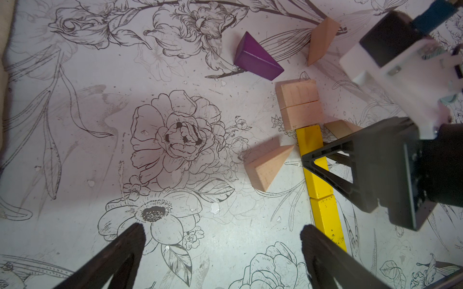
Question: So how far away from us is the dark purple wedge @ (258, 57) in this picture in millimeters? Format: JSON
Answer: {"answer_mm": 192}

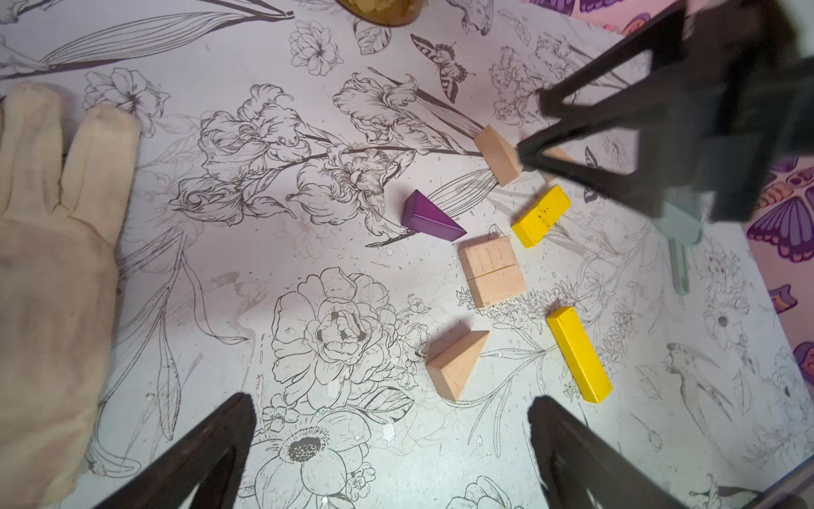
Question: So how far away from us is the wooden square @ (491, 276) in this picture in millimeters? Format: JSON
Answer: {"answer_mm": 291}

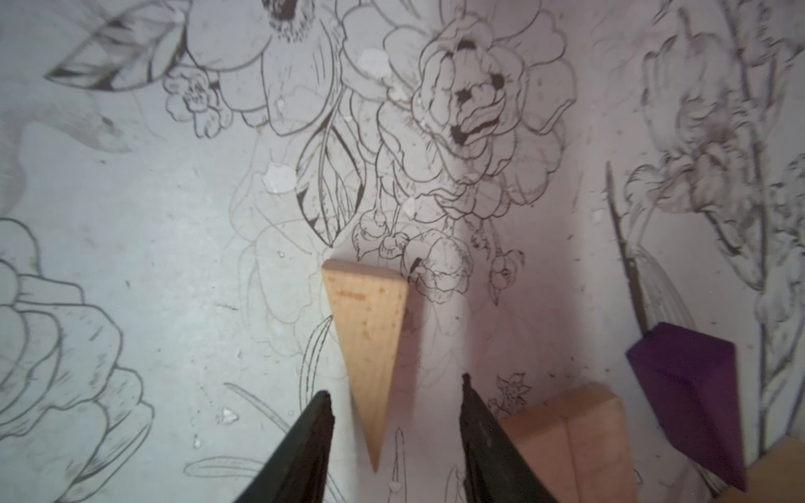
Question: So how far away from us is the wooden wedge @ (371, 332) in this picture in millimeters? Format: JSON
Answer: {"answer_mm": 88}

